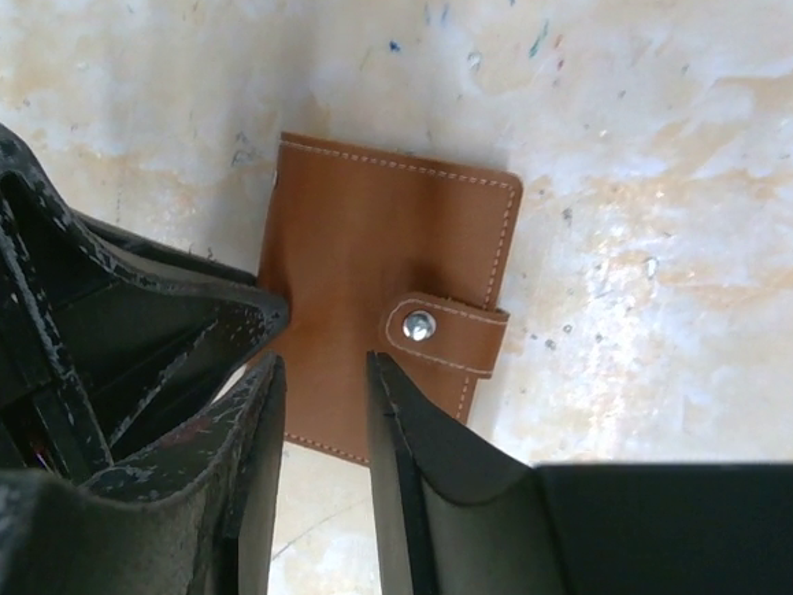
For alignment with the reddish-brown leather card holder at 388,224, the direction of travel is right.
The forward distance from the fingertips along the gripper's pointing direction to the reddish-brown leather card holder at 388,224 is 5.5cm.
